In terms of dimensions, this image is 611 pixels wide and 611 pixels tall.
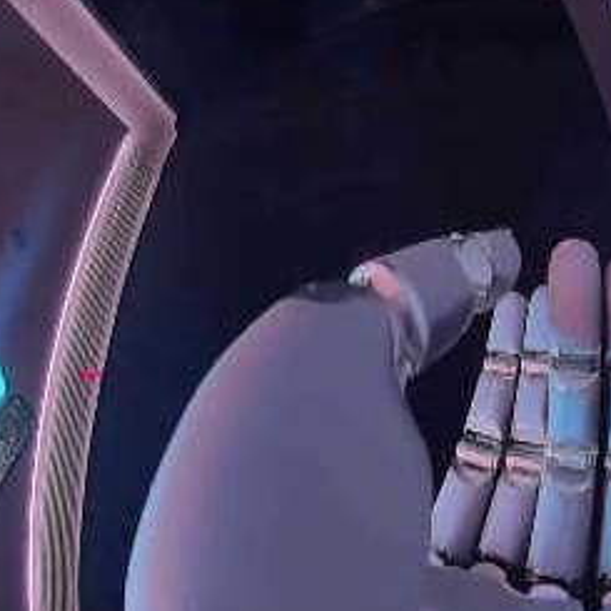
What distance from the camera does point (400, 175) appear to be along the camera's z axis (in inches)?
30.41

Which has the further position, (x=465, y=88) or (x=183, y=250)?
(x=183, y=250)

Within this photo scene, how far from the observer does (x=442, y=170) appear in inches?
28.07

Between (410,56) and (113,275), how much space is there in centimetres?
131.1

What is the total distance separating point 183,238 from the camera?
4.012 feet

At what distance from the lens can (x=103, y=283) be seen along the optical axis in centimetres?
137.3

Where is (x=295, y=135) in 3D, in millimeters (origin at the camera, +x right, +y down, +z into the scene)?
(-46, -423, 1043)

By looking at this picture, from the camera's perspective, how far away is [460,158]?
2.291 ft

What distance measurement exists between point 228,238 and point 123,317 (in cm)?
61.6

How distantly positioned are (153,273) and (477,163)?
3.754ft

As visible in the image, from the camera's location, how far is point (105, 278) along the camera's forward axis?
1381 millimetres

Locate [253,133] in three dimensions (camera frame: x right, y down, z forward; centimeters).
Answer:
(-20.2, -48.6, 118.3)

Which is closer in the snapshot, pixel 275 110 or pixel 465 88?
pixel 465 88

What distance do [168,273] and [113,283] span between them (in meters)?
0.385

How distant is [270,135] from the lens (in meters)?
1.116

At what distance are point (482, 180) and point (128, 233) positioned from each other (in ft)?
4.649

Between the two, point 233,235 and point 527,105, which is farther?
point 233,235

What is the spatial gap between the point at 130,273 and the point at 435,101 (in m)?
1.269

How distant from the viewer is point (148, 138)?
1550 millimetres

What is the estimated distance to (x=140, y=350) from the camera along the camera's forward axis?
46.67 inches

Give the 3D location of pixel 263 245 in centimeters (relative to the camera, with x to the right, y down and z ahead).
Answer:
(-11.9, -13.2, 95.5)
